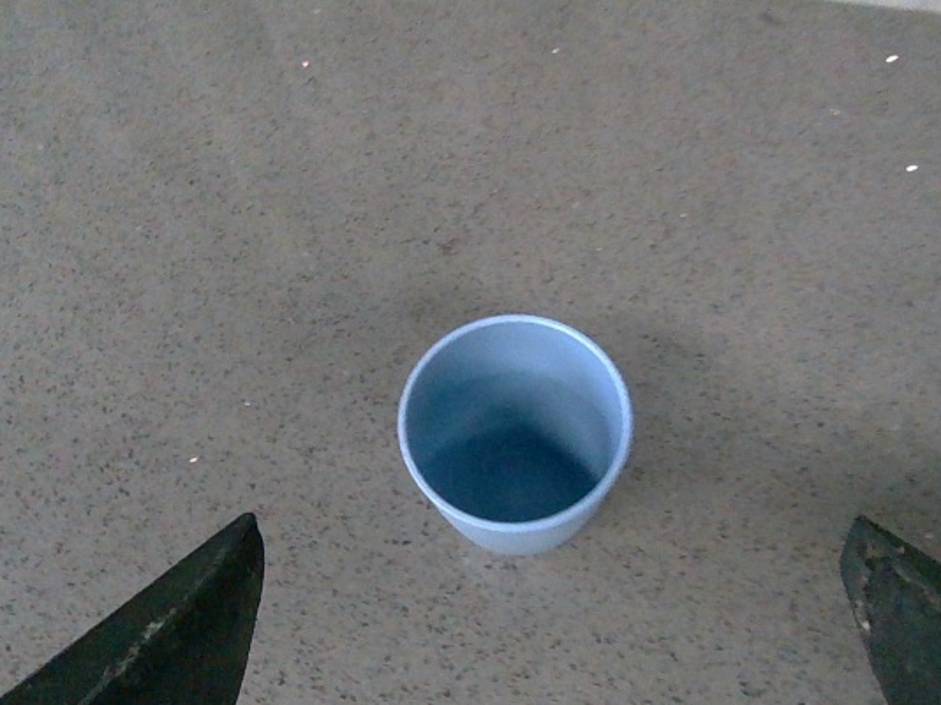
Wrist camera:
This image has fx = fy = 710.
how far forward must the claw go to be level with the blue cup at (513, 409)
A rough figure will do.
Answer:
7 inches
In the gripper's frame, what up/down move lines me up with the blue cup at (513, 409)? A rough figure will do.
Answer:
down: 4 inches
